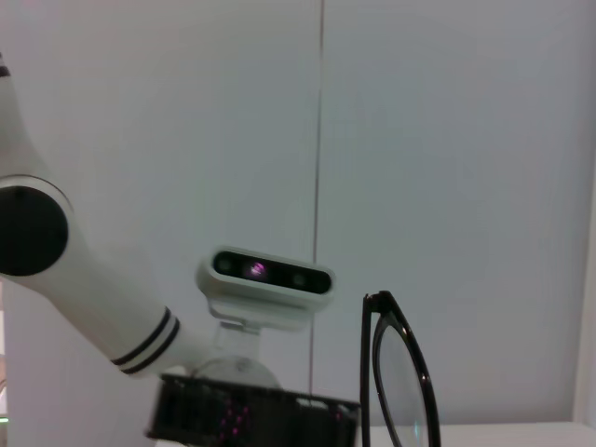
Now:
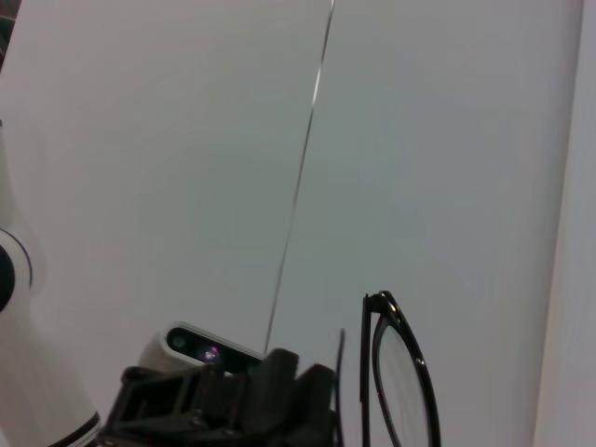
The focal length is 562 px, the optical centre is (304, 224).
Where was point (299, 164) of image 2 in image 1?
[324, 24]
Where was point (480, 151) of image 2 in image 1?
out of view
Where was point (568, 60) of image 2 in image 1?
out of view
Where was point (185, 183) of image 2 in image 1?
[211, 68]
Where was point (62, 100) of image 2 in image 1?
[68, 0]
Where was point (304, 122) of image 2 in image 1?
out of view
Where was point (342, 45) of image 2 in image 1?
out of view
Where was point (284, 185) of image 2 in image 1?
[312, 51]
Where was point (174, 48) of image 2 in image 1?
out of view
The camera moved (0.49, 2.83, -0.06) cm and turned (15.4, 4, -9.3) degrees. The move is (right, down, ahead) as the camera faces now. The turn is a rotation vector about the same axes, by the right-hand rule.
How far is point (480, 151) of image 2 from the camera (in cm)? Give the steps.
Match in image 1: out of view, so can't triangulate
Estimated depth: about 75.6 cm
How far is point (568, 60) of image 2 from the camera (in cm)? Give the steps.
Match in image 1: out of view, so can't triangulate
Estimated depth: about 77.8 cm
